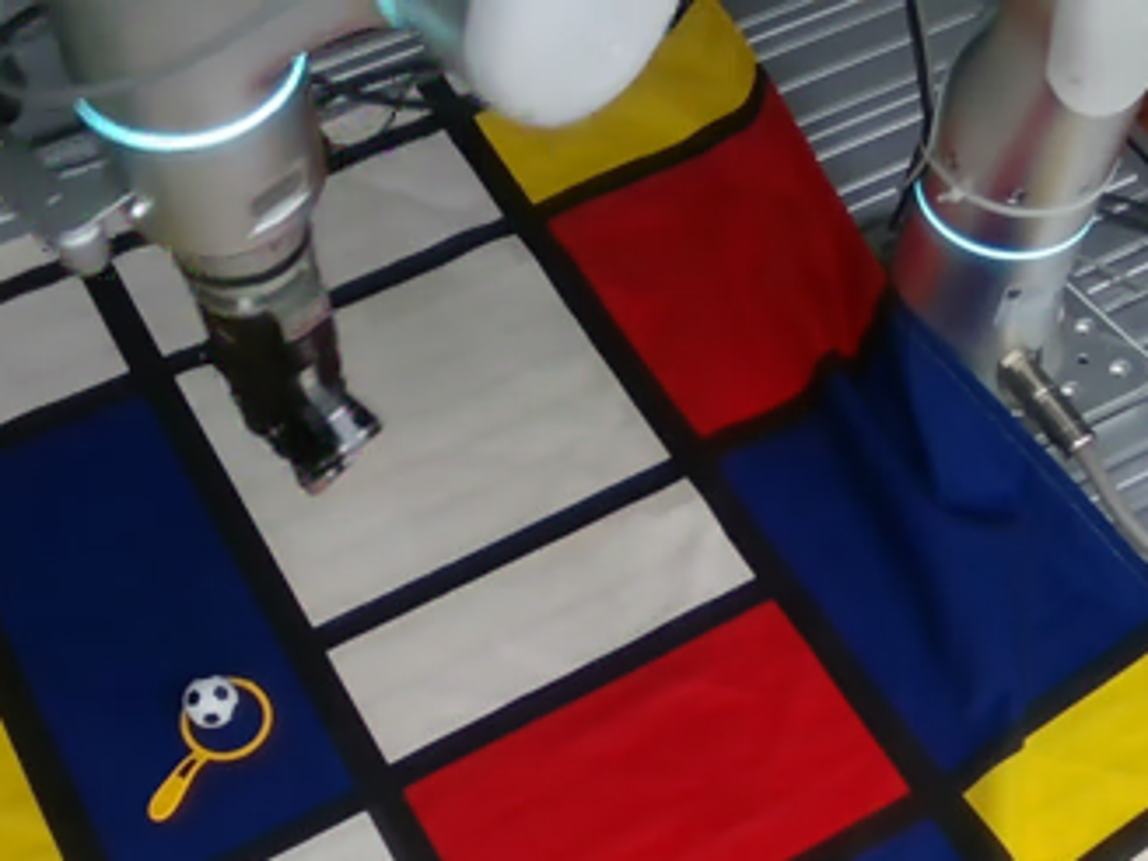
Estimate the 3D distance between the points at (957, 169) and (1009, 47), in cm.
10.2
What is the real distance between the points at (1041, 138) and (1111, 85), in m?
0.052
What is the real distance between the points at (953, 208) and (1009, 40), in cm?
13.6
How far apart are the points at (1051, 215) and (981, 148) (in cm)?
7.0
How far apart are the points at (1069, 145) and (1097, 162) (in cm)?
3.6
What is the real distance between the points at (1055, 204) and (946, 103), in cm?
9.5
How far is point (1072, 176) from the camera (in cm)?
101.9
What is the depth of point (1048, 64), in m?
0.937
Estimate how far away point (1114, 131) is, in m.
0.998
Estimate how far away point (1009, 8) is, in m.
0.936
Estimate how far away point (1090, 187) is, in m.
1.039
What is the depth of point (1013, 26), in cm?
94.2
